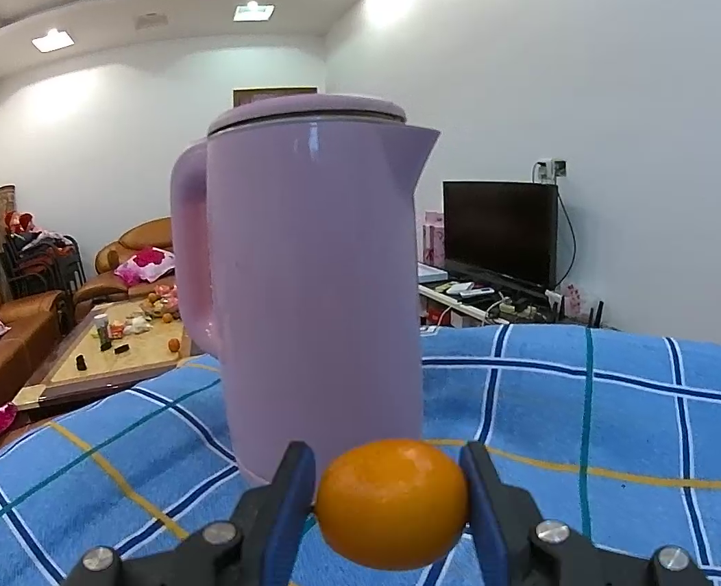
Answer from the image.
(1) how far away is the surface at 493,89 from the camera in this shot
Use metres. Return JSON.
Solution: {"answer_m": 1.910}
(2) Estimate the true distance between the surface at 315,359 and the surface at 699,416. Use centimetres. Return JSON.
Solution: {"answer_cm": 28.1}
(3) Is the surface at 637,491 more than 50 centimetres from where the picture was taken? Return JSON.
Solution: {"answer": false}
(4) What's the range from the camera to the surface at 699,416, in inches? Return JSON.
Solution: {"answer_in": 9.0}
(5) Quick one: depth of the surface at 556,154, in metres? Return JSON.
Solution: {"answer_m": 1.623}
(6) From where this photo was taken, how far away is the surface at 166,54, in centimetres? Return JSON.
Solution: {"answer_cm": 349.3}
